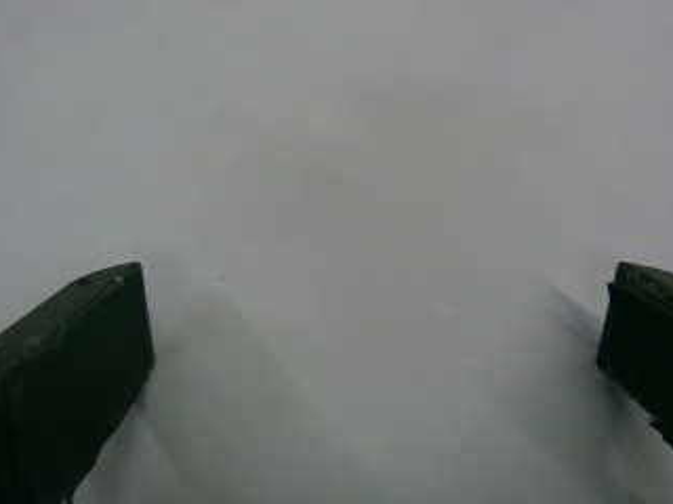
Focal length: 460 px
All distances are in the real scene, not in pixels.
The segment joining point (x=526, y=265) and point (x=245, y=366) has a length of 2.6 in.
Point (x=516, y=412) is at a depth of 3.6 in.
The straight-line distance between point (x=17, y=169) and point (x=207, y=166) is 2.0 in.
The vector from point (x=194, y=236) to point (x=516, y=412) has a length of 3.2 in.
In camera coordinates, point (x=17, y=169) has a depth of 4.6 in.
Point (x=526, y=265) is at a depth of 4.2 in.
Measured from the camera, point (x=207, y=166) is 4.6 in away.
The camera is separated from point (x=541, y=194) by 4.5 in.
